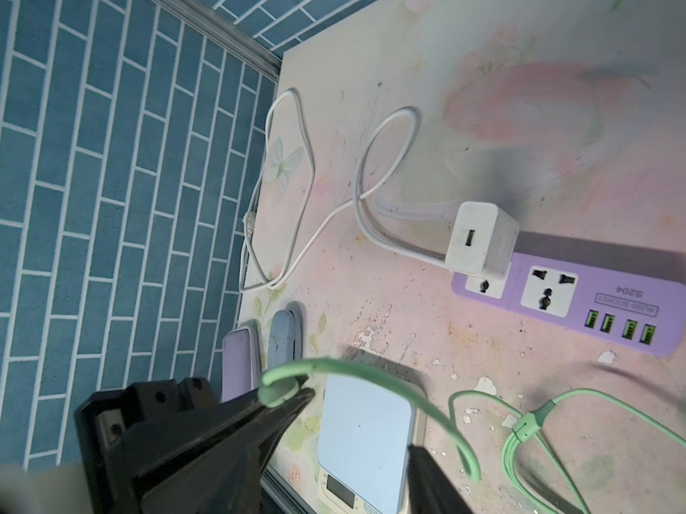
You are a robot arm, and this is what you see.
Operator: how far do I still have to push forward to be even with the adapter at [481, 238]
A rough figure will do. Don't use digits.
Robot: eighteen centimetres
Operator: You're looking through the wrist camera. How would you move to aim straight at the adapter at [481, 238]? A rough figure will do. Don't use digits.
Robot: right by twelve centimetres, then up by zero centimetres
